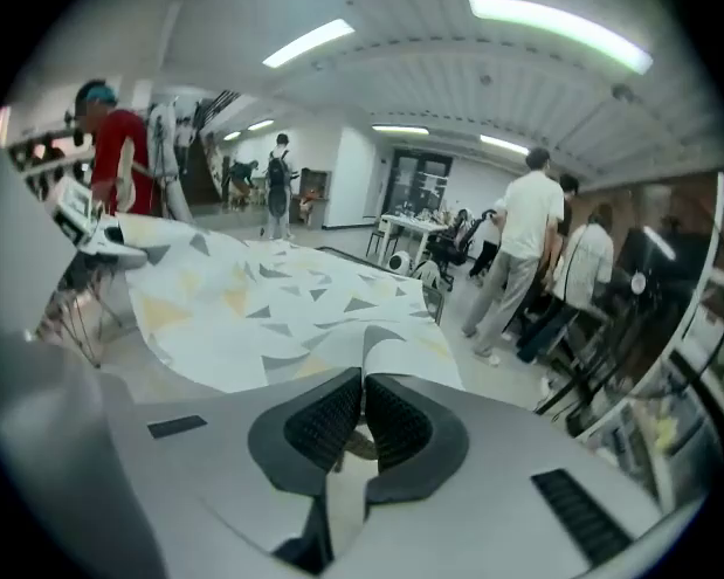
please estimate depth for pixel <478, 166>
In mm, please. Pixel <478, 166> sits about 3580 millimetres away.
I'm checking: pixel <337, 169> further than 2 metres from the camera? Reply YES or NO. YES
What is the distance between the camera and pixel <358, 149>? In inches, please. It's 137.3 inches away.
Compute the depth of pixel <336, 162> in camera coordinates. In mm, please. Around 3225 millimetres.
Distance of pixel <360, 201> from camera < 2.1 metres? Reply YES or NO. NO
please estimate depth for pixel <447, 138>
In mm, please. Its depth is about 3074 millimetres.
